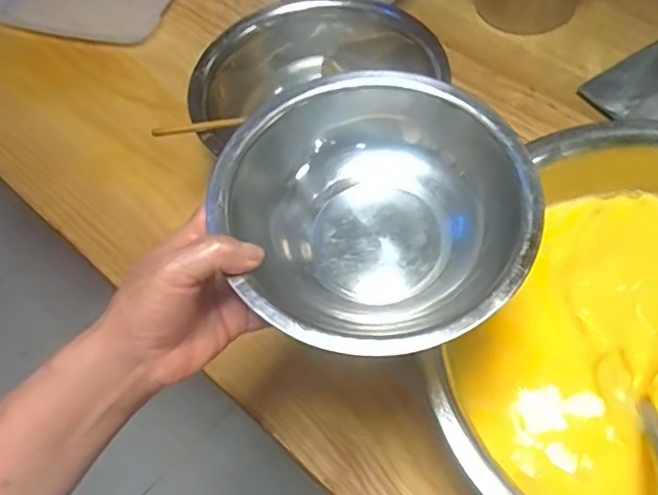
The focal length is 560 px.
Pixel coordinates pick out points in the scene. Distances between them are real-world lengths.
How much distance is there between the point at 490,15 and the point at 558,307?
48.9 cm

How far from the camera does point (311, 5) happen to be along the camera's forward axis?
2.306 feet

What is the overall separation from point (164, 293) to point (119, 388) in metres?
0.061

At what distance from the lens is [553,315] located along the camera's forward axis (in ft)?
1.522

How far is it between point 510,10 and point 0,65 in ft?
2.432

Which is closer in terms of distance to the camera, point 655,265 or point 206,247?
point 206,247

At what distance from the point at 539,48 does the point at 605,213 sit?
1.110 feet

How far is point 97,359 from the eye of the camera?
30.7 centimetres

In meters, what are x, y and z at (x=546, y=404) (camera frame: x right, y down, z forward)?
(0.179, 0.130, 0.434)

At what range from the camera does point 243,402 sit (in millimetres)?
536

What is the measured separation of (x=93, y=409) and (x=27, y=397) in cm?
3.3

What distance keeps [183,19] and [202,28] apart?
31mm

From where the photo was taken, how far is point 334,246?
38.5 centimetres

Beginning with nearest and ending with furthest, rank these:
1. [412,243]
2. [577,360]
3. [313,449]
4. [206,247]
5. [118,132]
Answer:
[206,247] → [412,243] → [577,360] → [313,449] → [118,132]

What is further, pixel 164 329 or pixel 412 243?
pixel 412 243

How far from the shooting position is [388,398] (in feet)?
1.688

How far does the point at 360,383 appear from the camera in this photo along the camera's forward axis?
0.527m

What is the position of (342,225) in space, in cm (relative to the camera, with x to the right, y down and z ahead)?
(1.0, -1.4, 39.1)

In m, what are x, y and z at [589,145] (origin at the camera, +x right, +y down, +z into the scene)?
(0.240, -0.093, 0.500)

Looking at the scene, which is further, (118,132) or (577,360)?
(118,132)

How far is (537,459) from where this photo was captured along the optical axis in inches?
16.33

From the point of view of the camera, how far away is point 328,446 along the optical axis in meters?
0.497

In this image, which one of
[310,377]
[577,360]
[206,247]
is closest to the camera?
[206,247]
